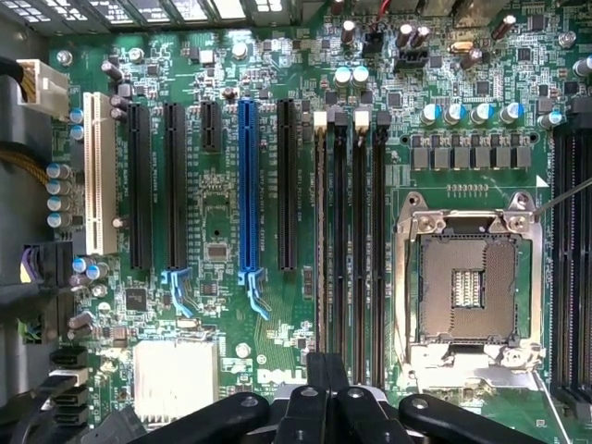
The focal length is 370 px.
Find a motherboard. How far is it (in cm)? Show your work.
Position in the image: (327, 184)
Endpoints: (48, 221), (559, 221)
Span in pixels = 559 - 48 = 511 px
True span ~ 27.5 cm
Distance from the camera = focal length * true span / span in pixels = 370 * 27.5 / 511 = 19.9 cm
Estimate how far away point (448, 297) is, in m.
0.19
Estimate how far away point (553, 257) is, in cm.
19.1
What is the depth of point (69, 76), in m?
0.20
